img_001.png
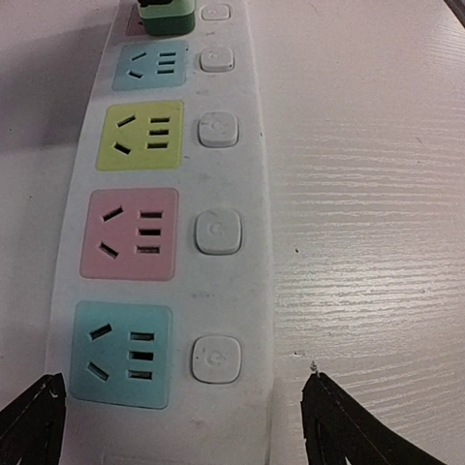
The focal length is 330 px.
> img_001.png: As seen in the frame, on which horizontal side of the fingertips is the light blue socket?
left
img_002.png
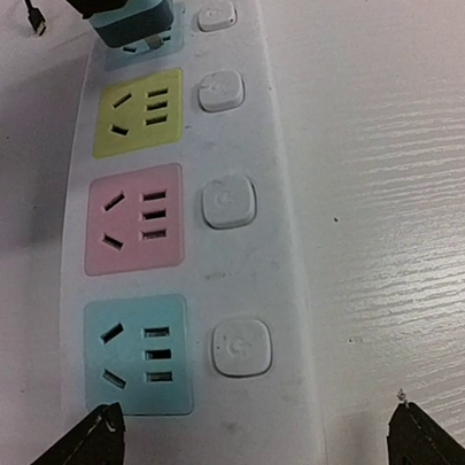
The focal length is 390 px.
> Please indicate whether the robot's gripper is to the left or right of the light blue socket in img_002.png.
right
